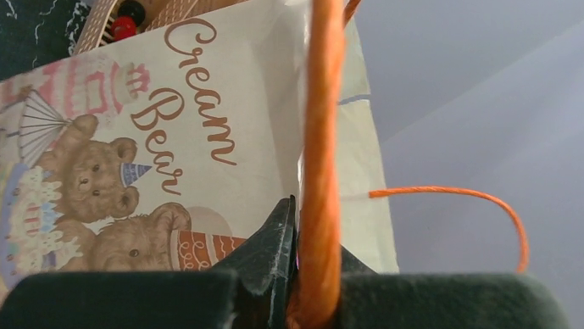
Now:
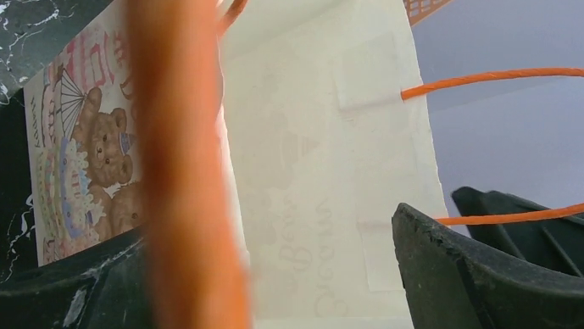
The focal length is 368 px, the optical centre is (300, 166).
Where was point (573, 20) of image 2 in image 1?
[443, 48]
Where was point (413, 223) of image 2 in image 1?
on the gripper
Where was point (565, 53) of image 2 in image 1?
[449, 75]
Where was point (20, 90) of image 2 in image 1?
out of view
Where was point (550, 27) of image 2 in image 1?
[427, 57]
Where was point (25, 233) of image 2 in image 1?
out of view
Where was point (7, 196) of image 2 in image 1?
out of view
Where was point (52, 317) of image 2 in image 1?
on the gripper
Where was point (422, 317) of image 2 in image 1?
on the gripper
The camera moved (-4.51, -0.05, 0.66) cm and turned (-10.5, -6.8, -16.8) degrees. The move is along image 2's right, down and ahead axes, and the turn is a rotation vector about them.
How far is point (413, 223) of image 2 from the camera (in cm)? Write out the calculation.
In image 1: it moves with the camera, so can't triangulate
Depth ~ 12.4 cm
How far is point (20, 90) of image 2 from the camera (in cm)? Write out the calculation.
In image 1: out of view, so can't triangulate
Depth ~ 28.2 cm
